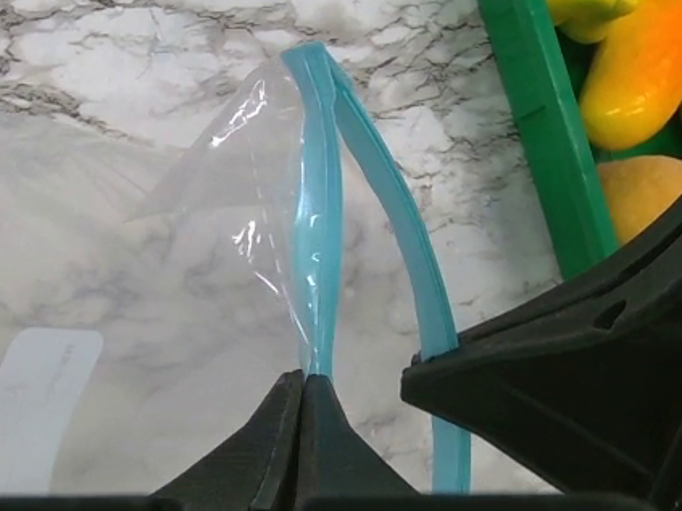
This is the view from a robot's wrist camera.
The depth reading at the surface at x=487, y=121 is thirty-nine centimetres.
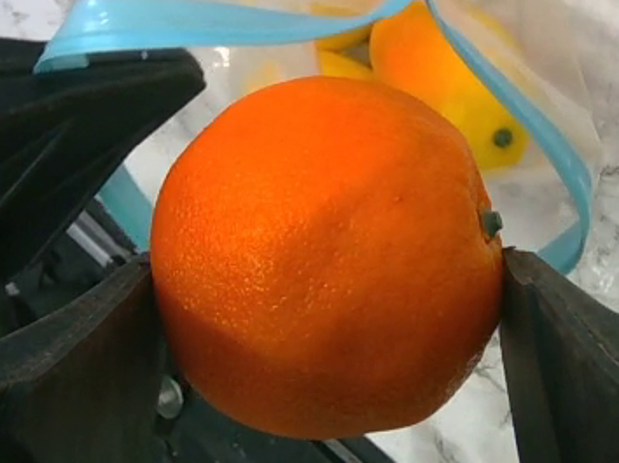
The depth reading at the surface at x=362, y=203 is eleven centimetres.
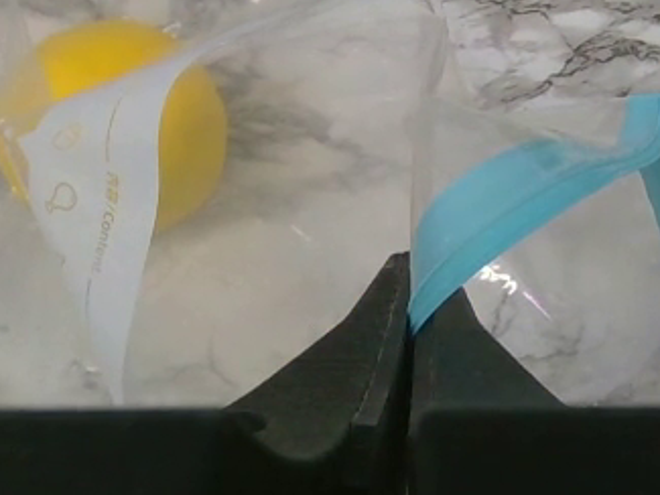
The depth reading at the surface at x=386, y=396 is eight centimetres.
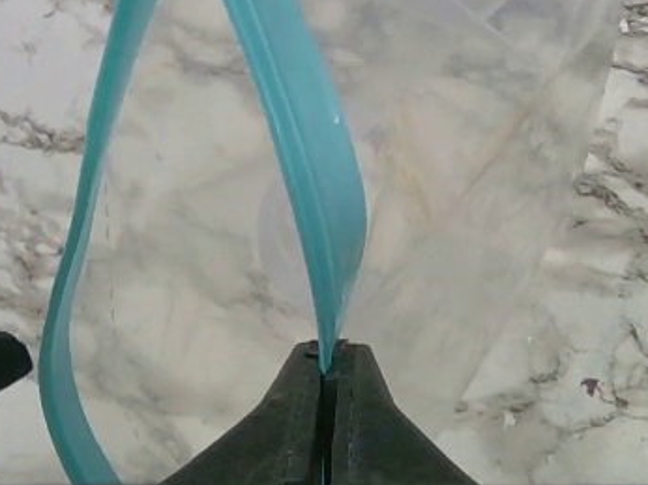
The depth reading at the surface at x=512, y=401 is thirty-eight centimetres.
